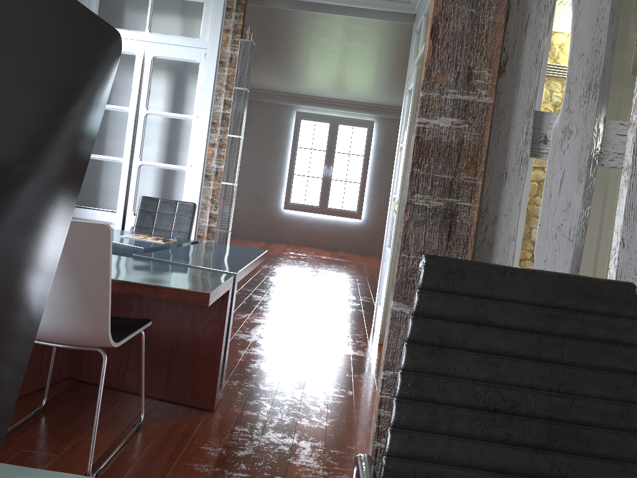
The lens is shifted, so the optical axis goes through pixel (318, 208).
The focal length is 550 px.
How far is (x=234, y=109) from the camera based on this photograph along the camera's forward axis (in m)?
4.57

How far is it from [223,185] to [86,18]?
4.28 meters

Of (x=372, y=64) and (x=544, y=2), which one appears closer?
(x=544, y=2)

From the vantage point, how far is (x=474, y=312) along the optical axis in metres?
1.05

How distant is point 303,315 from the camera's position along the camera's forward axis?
4.95 m

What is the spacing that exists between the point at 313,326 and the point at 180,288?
253 centimetres

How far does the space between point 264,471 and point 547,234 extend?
1.48m

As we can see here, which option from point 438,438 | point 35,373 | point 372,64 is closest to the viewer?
point 438,438

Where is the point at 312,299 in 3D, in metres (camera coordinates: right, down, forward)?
(-0.06, 0.95, 5.77)

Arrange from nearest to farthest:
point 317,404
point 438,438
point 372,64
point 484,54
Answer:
point 438,438, point 484,54, point 317,404, point 372,64

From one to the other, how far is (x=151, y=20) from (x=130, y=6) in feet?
1.68

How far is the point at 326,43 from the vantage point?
697 centimetres

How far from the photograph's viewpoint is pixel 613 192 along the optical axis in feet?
12.1

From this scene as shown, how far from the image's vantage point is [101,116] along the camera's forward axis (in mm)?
415

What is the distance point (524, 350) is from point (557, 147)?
577mm

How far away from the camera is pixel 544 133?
1398mm

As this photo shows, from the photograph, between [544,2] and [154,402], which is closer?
[544,2]

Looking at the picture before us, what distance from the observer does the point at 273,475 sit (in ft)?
7.04

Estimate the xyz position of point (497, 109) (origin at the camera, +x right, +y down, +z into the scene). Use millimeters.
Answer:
(450, -247, 1382)

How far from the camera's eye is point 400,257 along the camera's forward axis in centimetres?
136

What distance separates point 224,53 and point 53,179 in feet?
14.7

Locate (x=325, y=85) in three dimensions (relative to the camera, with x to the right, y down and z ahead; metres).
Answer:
(0.13, -2.16, 9.73)

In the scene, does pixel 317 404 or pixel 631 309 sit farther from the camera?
pixel 317 404
